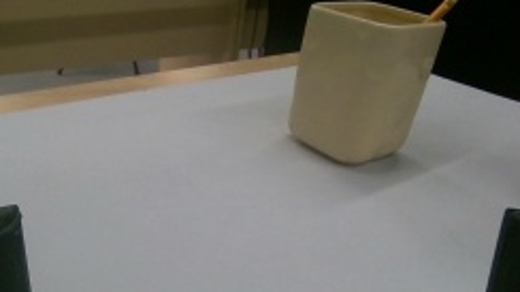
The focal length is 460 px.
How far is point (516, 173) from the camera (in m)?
0.396
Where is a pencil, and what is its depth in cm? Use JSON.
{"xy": [433, 20], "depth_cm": 34.4}
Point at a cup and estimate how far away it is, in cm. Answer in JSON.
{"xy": [369, 41], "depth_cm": 32.0}
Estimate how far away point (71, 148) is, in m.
0.365
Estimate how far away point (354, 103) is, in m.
0.345
